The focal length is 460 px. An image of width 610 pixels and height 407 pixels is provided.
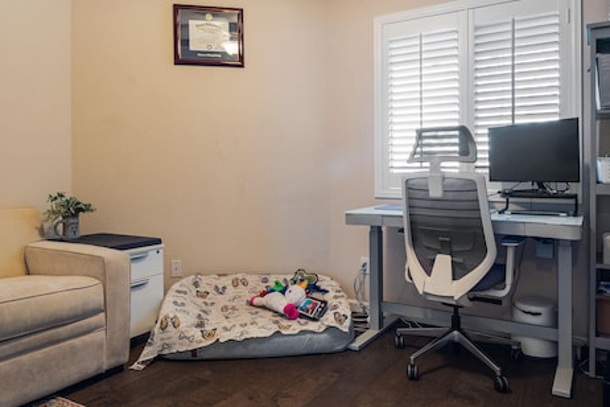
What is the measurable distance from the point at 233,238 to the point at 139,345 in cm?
100

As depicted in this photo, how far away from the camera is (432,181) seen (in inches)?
90.7

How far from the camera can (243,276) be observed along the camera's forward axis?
11.4ft

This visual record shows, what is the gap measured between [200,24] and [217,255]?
1749mm

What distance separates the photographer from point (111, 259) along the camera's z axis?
2.49 meters

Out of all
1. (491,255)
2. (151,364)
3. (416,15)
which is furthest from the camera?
(416,15)

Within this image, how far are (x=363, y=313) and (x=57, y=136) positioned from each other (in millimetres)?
2536

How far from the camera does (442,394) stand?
2232 millimetres

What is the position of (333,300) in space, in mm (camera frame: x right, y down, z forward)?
(197, 659, 3182)

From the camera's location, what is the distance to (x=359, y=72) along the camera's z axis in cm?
346

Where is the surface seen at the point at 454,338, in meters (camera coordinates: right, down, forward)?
(0.82, 0.74, 2.54)

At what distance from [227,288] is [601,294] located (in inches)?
91.1

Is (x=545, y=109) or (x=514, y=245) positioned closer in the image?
(x=514, y=245)

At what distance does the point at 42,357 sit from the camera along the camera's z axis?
218 centimetres

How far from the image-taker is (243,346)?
2.69 meters

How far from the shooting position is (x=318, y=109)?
3.61 m

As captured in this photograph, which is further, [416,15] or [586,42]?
[416,15]

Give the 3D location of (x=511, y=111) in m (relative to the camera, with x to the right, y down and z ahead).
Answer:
(1.30, -0.58, 2.82)

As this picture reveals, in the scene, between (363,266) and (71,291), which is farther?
(363,266)

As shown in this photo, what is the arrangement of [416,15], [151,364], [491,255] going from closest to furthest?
[491,255] < [151,364] < [416,15]

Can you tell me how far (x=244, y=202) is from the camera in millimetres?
3583

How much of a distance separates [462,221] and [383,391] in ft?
3.00

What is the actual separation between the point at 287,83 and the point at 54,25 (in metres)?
1.67
